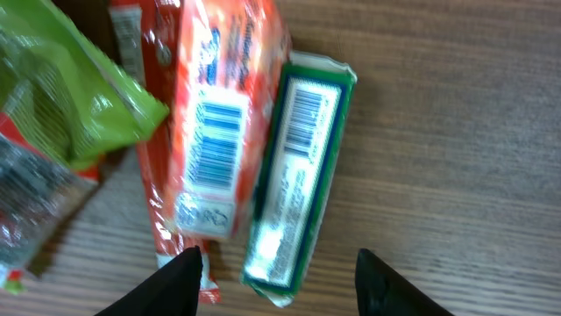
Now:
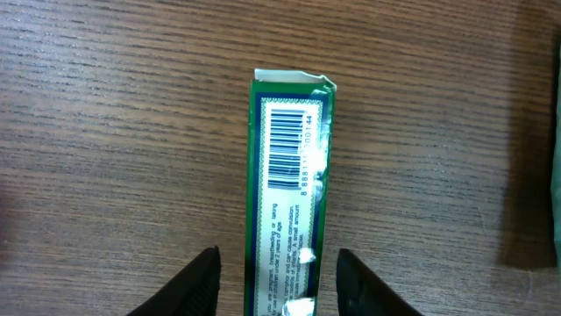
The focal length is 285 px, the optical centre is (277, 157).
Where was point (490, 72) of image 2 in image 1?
out of view
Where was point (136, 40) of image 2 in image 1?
out of view
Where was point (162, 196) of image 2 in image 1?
[498, 60]
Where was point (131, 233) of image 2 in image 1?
[459, 98]
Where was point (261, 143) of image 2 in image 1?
moved
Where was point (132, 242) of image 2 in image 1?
[458, 108]
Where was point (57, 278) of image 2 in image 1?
[382, 142]
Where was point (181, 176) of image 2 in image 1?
[523, 39]
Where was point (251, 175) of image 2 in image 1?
moved
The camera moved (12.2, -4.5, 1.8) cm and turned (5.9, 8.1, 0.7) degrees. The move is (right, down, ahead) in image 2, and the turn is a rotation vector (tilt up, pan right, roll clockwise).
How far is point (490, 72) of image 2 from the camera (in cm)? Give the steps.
Match in image 1: out of view, so can't triangulate
Depth ≈ 11.8 cm
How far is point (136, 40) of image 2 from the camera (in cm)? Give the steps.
Match in image 1: out of view, so can't triangulate
Depth ≈ 10.6 cm
